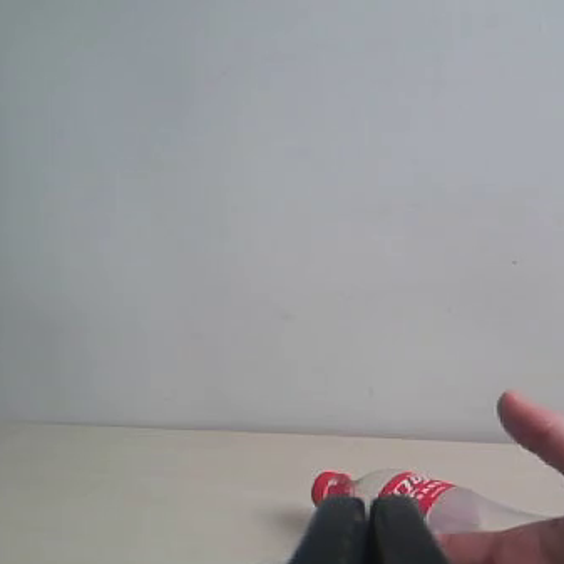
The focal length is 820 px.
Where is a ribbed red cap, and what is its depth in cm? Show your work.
Location: (337, 481)
Edges: (311, 491), (349, 478)
Apparent span = √((349 - 311)² + (491 - 478)²) = 40 px
True span ≈ 3.2 cm
Distance = focal length × true span / apparent span = 820 × 3.2 / 40 = 65.6 cm
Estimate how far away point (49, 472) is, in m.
0.849
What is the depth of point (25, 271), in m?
0.934
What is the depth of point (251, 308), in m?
0.826
